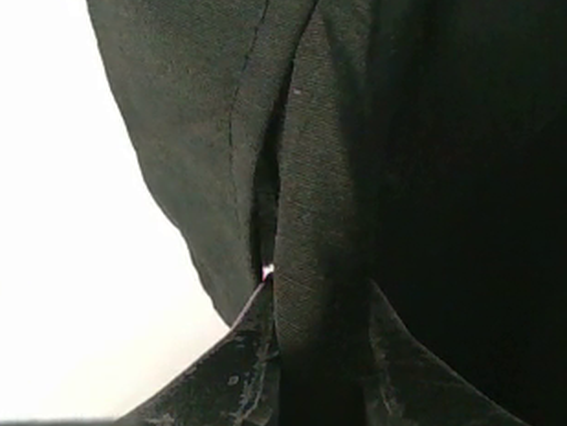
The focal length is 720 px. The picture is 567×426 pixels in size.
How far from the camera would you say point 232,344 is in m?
0.104

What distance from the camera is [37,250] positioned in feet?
2.139

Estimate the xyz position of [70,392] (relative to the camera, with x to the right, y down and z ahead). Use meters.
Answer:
(-0.208, 0.176, 0.719)

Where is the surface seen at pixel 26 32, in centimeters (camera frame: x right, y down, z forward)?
(-20.4, -14.4, 58.3)

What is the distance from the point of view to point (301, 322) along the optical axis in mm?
103

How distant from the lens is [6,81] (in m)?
0.591

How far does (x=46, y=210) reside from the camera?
642 mm

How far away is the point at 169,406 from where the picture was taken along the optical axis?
0.274 feet

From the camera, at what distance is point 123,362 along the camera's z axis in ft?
2.399

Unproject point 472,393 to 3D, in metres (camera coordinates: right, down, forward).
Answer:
(0.023, 0.022, 0.086)

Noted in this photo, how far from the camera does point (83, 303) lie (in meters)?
0.690

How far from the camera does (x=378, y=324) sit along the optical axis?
0.111 metres
